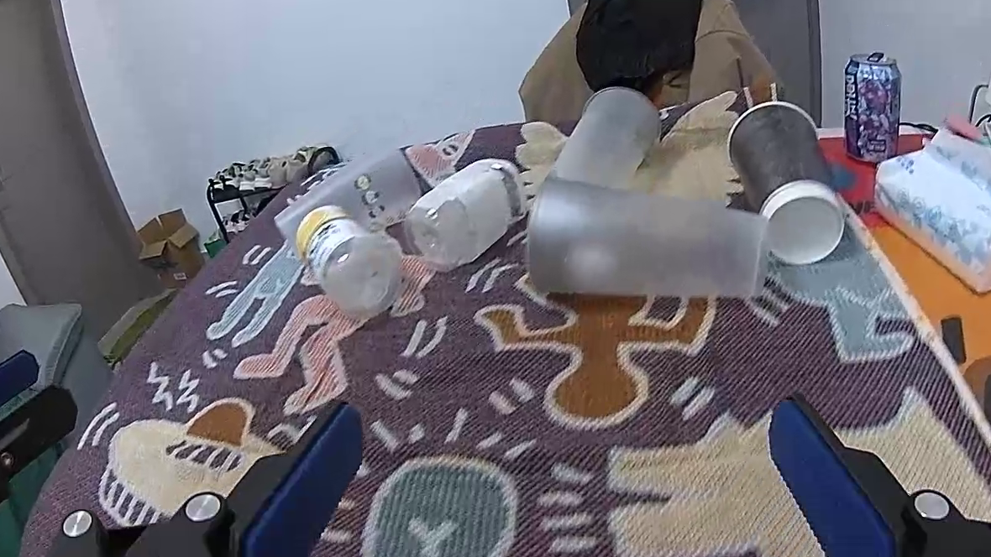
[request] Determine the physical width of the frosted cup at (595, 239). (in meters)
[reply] roughly 0.066 m
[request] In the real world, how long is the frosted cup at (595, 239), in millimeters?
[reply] I'd say 152 mm.
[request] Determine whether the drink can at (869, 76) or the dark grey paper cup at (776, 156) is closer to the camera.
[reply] The dark grey paper cup, it seems.
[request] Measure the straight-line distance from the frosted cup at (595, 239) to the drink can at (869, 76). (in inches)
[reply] About 14.0 in.
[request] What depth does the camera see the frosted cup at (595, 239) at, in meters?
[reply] The depth is 0.326 m.
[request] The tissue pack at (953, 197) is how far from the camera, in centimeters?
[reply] Looks like 30.3 cm.
